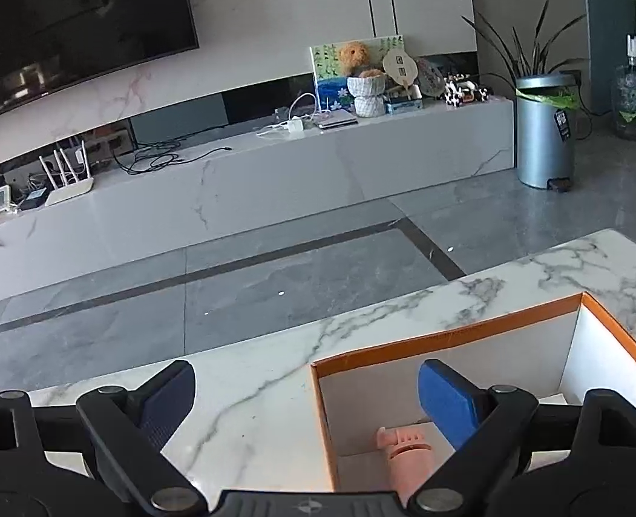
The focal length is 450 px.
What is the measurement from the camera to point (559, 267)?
0.51 metres

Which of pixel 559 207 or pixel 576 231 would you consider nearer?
pixel 576 231

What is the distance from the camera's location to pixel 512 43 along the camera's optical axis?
1741 millimetres

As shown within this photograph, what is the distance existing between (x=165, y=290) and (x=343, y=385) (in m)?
1.20

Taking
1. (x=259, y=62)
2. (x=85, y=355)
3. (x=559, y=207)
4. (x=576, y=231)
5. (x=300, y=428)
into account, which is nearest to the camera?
(x=300, y=428)

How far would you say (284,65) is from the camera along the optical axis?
161.6 cm

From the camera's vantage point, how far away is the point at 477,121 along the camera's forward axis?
164.3 cm

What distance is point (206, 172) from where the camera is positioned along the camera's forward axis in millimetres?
1495

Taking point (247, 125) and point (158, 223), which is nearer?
point (158, 223)

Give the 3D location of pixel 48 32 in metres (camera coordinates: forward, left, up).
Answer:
(1.256, 0.959, 0.807)

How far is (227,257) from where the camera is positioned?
1492mm

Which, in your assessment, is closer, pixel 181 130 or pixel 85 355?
pixel 85 355

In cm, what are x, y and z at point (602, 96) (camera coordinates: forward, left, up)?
(197.3, -153.6, 87.0)

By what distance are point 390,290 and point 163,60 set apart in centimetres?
115.6

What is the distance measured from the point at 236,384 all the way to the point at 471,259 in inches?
39.35

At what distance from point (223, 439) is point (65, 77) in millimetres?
1527

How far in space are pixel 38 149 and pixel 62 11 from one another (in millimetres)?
561

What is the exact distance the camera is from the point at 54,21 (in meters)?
1.24

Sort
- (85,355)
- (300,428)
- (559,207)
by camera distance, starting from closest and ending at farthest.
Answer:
(300,428)
(85,355)
(559,207)

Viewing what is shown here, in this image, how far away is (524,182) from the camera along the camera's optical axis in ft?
5.39

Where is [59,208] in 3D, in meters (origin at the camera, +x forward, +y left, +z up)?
(1.412, 0.914, 0.178)

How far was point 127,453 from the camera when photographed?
7.1cm

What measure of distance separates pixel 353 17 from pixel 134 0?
0.83 m
